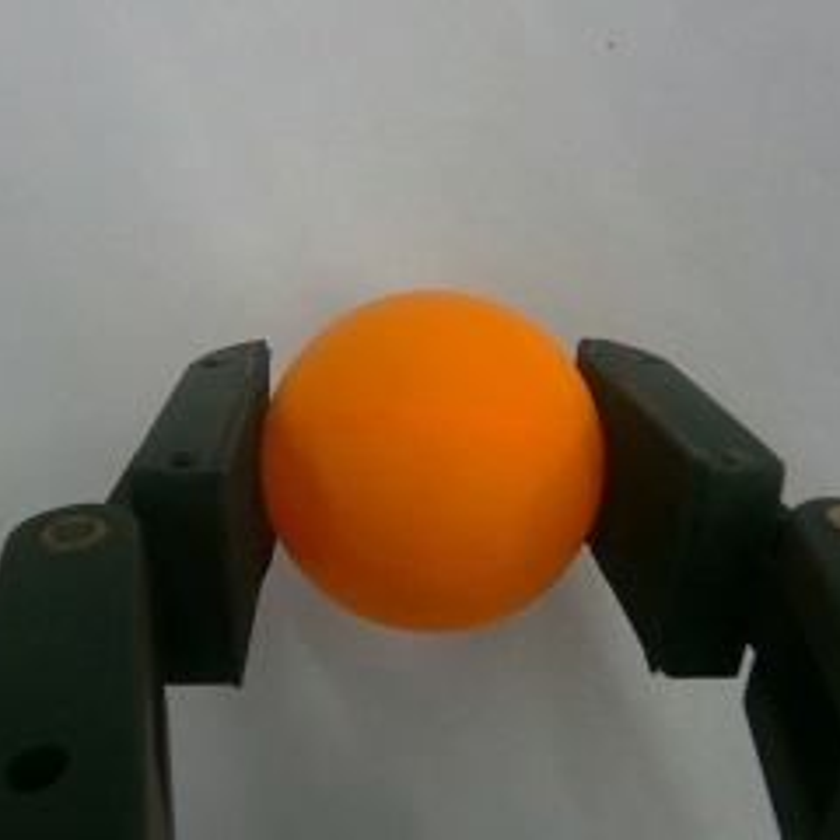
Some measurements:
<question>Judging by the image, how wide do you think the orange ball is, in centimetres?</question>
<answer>4.2</answer>
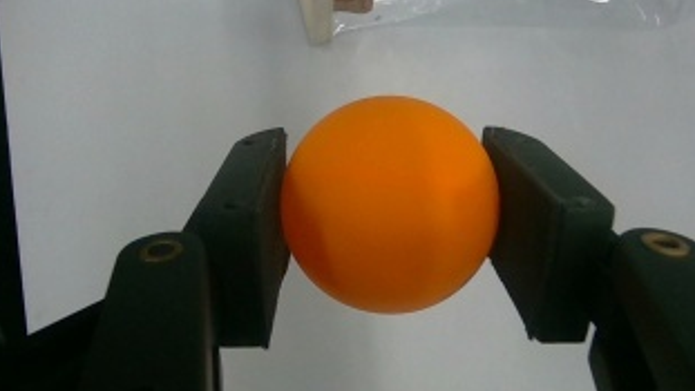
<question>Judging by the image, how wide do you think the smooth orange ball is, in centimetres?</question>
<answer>4.2</answer>
